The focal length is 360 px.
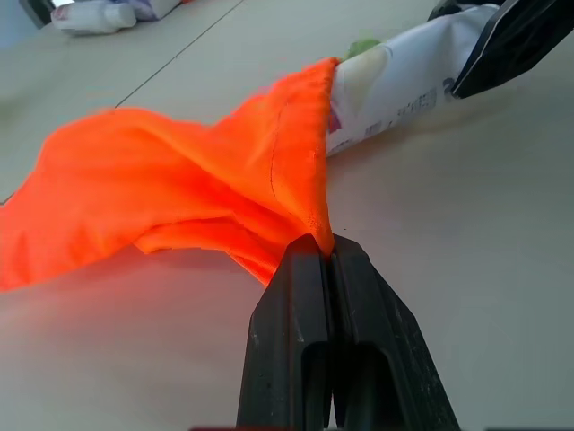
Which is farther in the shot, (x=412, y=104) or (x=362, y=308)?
(x=412, y=104)

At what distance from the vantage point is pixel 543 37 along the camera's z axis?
0.472 ft

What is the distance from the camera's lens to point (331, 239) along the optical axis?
3.36 inches

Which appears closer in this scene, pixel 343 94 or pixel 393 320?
pixel 393 320

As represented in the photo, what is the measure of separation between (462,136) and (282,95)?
9.9cm

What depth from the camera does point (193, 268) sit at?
0.513ft

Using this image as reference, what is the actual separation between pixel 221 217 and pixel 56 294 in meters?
0.101

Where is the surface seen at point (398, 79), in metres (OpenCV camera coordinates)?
(0.051, -0.064, 0.161)

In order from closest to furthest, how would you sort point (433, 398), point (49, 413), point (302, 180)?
point (433, 398) < point (302, 180) < point (49, 413)

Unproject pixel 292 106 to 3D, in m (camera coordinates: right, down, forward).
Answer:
(0.002, -0.042, 0.134)

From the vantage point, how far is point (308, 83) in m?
0.148

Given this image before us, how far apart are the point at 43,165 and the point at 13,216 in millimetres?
29

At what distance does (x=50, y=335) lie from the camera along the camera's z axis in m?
0.157

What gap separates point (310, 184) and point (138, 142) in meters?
0.101

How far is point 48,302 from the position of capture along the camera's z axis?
169 millimetres

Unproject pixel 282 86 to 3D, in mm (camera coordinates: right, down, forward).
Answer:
(-2, -56, 150)

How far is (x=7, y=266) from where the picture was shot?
0.551ft

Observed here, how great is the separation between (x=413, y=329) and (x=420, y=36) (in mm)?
143

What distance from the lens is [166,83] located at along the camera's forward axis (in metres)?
0.314

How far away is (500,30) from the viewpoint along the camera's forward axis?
0.466 feet

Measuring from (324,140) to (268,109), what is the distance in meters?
0.040

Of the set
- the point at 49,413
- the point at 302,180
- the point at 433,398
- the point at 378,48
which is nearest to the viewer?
the point at 433,398

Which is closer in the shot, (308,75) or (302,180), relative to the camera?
(302,180)
